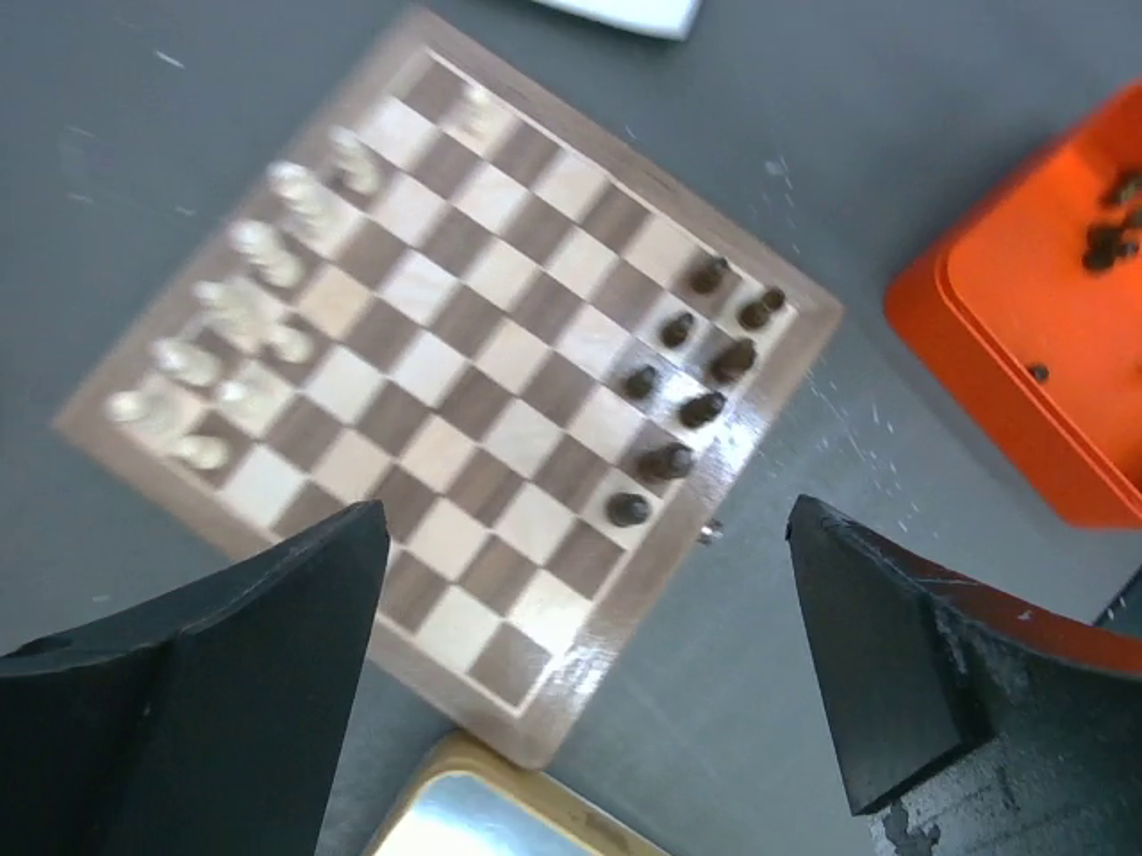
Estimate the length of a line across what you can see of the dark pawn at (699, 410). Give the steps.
Real span ≈ 2.6 cm
Edge pixels: (680, 420), (724, 398)
Span in pixels = √((724 - 680)² + (420 - 398)²) = 49 px
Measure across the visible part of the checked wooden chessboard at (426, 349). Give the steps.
Real span ≈ 28.5 cm
Edge pixels: (235, 210), (692, 543)
Span in pixels = √((692 - 235)² + (543 - 210)²) = 565 px
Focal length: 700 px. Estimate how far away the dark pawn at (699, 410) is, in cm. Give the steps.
Depth = focal length × real span / span in pixels = 700 × 2.6 / 49 = 37.1 cm
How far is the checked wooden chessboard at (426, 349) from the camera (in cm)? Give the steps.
Depth = focal length × real span / span in pixels = 700 × 28.5 / 565 = 35.3 cm
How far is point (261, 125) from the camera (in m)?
0.383
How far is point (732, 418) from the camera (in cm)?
35.9
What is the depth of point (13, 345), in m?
0.355
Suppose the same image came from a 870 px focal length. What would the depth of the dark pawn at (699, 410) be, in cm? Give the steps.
Depth = focal length × real span / span in pixels = 870 × 2.6 / 49 = 46.2 cm
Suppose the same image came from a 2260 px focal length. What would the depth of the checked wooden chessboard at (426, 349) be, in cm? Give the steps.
Depth = focal length × real span / span in pixels = 2260 × 28.5 / 565 = 114.0 cm
